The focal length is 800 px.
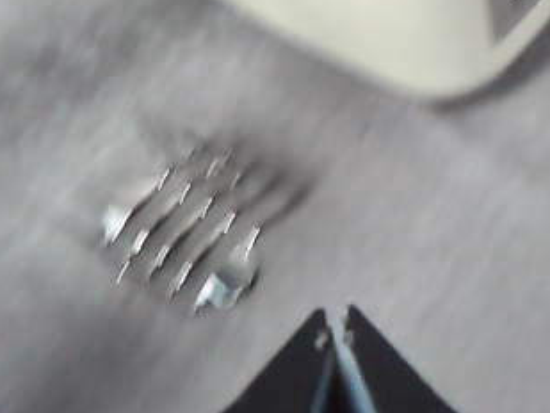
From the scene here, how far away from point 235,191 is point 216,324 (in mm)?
81

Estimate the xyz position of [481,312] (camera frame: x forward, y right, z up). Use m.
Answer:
(0.387, 0.101, -0.052)

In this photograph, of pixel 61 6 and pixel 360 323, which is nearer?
pixel 360 323

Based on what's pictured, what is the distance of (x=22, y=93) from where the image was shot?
562 mm

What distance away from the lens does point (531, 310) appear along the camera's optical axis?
1.246ft

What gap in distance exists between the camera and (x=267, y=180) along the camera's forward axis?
46.5 cm

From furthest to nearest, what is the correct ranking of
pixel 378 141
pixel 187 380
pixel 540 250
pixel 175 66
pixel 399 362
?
pixel 175 66
pixel 378 141
pixel 187 380
pixel 540 250
pixel 399 362

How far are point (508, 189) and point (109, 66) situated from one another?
0.28m

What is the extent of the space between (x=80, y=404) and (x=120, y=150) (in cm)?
15.9

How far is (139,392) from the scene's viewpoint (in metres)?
0.42

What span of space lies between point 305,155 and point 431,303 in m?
0.12

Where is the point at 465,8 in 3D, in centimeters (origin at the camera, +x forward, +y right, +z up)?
(37.5, 9.1, 9.5)

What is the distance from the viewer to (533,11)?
0.41 meters

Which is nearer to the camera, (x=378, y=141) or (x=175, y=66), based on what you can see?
(x=378, y=141)

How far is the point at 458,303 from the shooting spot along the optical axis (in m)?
0.39

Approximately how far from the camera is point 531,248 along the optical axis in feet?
1.29

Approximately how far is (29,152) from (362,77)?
222mm

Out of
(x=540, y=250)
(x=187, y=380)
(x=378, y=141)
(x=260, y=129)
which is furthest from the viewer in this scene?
(x=260, y=129)

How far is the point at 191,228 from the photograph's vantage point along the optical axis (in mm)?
464

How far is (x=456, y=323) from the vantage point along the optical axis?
1.275ft

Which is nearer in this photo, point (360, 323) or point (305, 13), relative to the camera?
point (360, 323)

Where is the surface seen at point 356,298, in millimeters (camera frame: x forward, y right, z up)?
(412, 42, -47)

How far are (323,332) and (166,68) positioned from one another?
0.43 m
